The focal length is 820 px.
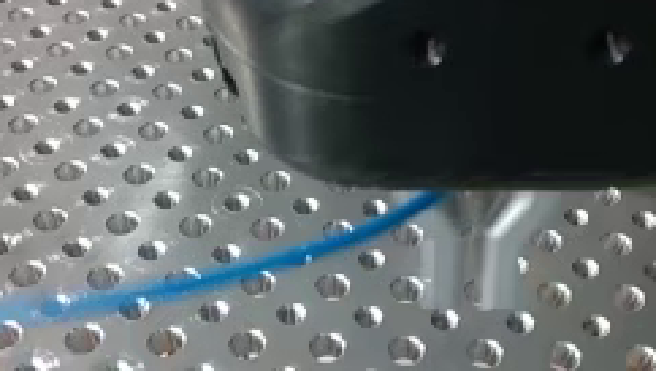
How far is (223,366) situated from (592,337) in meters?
0.094

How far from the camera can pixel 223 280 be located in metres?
0.223

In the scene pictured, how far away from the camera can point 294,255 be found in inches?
8.94

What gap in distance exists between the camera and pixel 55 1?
1.058 feet

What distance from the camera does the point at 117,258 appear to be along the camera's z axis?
0.229 metres

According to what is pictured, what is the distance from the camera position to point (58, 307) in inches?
8.60

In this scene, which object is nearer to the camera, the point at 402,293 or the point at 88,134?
the point at 402,293

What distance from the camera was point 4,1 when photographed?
0.325 metres

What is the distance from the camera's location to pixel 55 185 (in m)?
0.249

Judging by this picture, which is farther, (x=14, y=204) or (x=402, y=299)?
(x=14, y=204)

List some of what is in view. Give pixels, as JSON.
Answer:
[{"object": "blue cable", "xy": [161, 288]}]

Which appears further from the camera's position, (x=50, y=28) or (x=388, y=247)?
(x=50, y=28)

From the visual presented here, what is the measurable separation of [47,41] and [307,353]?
0.527ft

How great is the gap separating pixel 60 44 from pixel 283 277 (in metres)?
0.134

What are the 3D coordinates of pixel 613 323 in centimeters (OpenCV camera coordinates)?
(7.5, 3.6, 21.0)

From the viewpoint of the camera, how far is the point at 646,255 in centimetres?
22.6

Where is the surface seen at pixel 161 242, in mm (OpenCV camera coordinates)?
(-46, 16, 233)

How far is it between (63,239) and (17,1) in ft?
0.408
